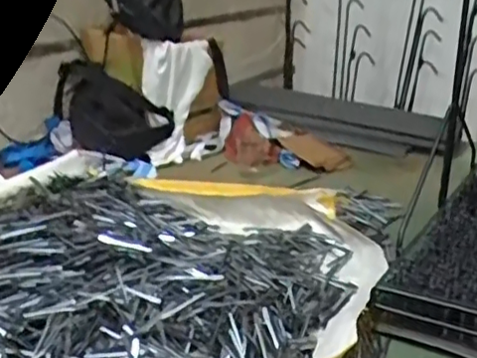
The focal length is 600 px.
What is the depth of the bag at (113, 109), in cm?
129.9
